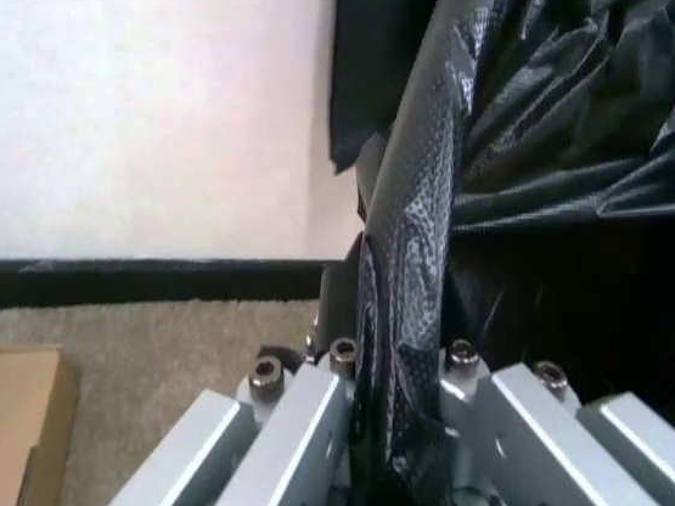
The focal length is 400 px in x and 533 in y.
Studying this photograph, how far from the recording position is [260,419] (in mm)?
88

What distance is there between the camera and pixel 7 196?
13.93 inches

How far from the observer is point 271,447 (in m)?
0.069

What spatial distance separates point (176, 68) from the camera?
12.70 inches

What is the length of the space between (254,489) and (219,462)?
0.015 m

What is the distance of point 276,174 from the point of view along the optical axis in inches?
15.96

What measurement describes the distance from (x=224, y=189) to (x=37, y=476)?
0.234 metres

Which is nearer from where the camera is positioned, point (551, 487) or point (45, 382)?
point (551, 487)

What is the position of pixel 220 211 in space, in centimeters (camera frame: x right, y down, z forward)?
(-12.2, -3.3, 41.6)

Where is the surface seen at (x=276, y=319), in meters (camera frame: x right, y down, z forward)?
(-0.075, 0.062, 0.492)

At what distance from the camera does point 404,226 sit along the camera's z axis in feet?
0.309

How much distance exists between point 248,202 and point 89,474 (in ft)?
0.786

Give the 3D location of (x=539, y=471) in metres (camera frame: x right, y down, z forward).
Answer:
(0.035, 0.028, 0.067)

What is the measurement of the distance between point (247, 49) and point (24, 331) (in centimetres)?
32.4

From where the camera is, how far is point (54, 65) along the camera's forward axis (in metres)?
0.301

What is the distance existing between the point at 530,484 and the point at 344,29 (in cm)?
26.0

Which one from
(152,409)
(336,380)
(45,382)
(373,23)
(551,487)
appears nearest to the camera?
(551,487)

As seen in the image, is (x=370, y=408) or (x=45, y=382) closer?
(x=370, y=408)

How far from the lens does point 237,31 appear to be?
316mm

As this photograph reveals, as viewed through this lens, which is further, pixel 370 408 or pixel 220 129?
pixel 220 129

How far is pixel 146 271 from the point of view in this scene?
0.437 metres

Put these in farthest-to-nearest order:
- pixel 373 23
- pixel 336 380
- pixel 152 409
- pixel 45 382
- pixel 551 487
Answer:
1. pixel 152 409
2. pixel 45 382
3. pixel 373 23
4. pixel 336 380
5. pixel 551 487

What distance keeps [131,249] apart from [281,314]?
17.7cm
